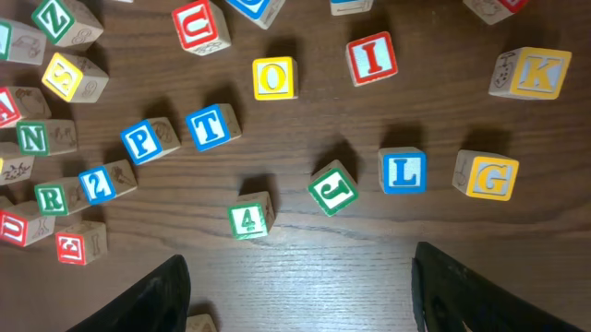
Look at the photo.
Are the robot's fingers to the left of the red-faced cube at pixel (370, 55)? yep
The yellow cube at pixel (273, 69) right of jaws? nope
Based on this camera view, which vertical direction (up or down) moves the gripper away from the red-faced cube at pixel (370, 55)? down
